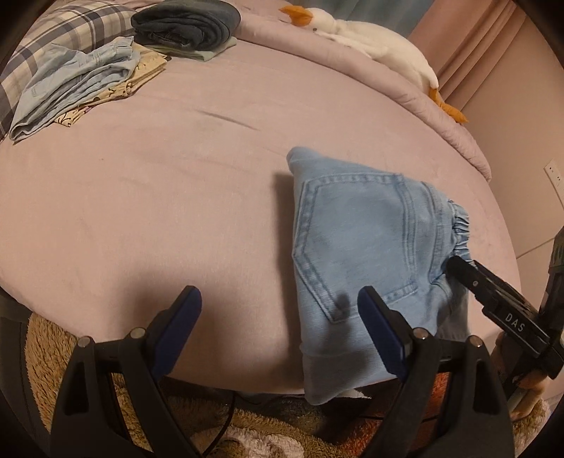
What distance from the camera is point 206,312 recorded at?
13.0 cm

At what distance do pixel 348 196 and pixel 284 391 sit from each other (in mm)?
143

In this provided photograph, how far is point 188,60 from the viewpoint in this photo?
285 millimetres

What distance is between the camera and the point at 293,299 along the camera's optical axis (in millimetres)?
154

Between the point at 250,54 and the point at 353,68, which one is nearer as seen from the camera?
the point at 250,54

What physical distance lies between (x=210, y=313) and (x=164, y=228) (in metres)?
0.072

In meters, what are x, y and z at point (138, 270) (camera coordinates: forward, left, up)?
(0.125, 0.101, -0.027)

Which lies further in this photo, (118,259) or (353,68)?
(353,68)

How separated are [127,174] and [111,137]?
0.069m

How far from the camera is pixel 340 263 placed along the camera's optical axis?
0.134 metres

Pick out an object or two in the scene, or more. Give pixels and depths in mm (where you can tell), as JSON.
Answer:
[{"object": "white goose plush", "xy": [373, 31]}, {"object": "plaid pillow", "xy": [53, 28]}, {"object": "pink bed", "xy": [158, 169], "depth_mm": 166}, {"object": "shaggy rug", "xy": [254, 426]}]

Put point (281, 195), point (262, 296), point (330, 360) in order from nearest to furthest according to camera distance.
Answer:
point (330, 360), point (262, 296), point (281, 195)

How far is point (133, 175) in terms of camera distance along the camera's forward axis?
0.506ft

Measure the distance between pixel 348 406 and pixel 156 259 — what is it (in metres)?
0.427

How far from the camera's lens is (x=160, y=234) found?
142mm

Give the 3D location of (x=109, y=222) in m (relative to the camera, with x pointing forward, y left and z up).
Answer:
(0.130, 0.136, 0.007)

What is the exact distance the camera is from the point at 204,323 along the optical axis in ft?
0.413

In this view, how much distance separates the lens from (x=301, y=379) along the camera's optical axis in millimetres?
127
